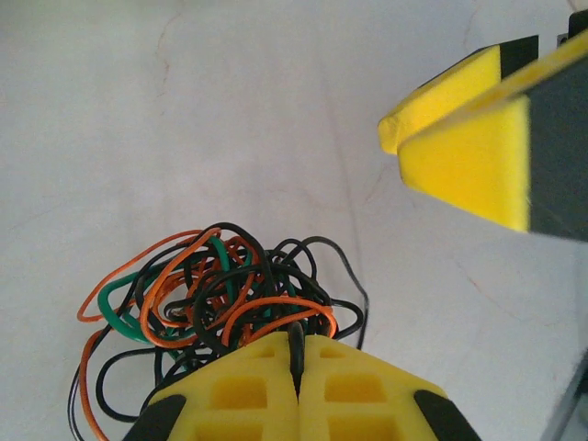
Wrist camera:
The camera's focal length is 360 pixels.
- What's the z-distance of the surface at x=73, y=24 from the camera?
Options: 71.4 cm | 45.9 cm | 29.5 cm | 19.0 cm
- 19.0 cm
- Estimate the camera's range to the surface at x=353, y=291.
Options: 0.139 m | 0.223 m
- 0.223 m
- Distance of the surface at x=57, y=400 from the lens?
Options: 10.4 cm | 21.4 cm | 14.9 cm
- 14.9 cm
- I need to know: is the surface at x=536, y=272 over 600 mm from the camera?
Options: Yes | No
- No
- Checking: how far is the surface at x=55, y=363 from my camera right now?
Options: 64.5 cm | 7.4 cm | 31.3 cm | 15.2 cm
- 15.2 cm
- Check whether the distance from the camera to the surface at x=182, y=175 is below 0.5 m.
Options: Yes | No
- Yes
